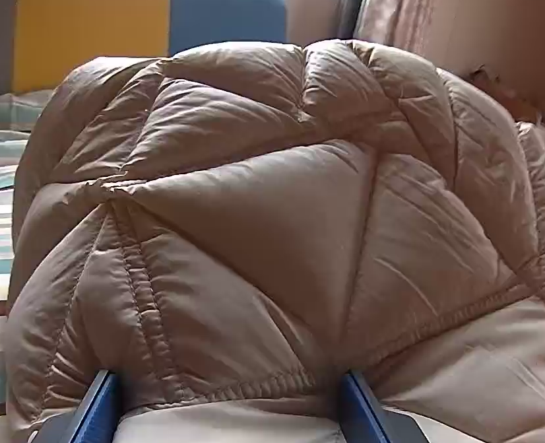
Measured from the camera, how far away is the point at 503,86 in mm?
1810

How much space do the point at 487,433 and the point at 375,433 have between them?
0.160 feet

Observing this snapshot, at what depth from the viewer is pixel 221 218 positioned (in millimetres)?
119

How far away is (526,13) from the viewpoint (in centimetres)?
187.5

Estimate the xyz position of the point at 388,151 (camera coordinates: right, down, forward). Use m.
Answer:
(0.040, -0.025, 0.137)

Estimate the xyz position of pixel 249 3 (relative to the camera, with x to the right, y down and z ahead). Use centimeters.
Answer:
(-5.2, -62.7, 104.8)

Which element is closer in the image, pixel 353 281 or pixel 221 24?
pixel 353 281

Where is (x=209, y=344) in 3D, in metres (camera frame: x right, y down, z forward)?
(-0.016, 0.032, 0.102)

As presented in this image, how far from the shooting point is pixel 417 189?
13.1cm

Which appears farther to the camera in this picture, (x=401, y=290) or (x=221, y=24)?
(x=221, y=24)

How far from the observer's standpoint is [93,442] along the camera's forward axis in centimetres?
8.0

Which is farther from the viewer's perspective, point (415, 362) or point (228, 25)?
point (228, 25)

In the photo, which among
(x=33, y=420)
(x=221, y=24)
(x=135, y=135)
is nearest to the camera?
(x=33, y=420)

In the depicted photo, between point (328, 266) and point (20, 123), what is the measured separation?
81.5 centimetres

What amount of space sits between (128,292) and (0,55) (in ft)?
2.977

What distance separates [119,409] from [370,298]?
3.07 inches

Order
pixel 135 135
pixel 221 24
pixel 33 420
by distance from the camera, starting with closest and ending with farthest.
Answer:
pixel 33 420 < pixel 135 135 < pixel 221 24

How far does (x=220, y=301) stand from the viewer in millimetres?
108

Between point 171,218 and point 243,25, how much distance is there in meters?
1.085

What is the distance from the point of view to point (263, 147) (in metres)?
0.138

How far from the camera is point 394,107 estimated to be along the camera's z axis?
0.138 m

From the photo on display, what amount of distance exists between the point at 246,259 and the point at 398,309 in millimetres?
46

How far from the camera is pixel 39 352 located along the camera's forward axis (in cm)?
10.7
